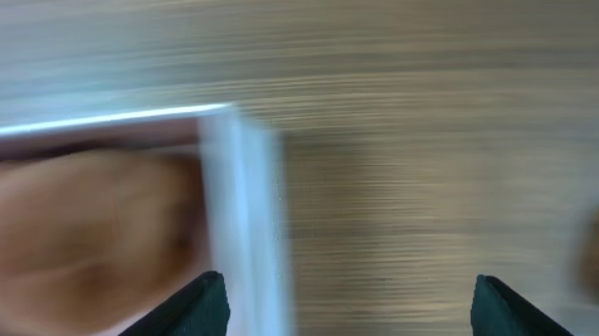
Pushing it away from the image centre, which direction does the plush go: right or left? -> left
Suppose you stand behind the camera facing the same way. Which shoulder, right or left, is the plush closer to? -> left
